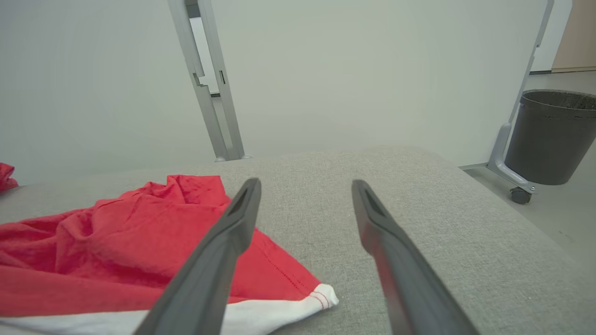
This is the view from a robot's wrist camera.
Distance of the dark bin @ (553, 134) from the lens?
The dark bin @ (553, 134) sits about 74.5 cm away.
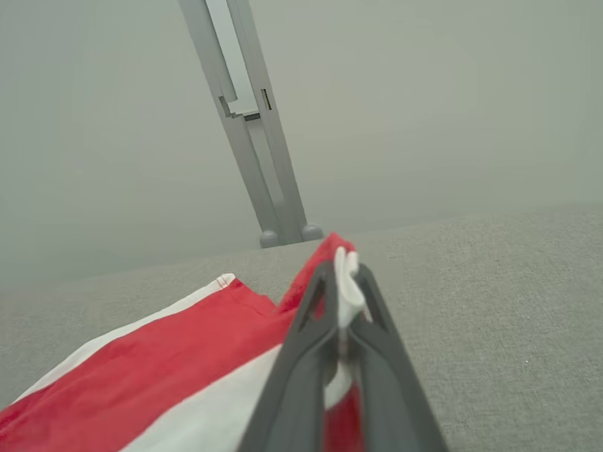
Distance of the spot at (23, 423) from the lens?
The spot at (23, 423) sits about 25.3 cm away.
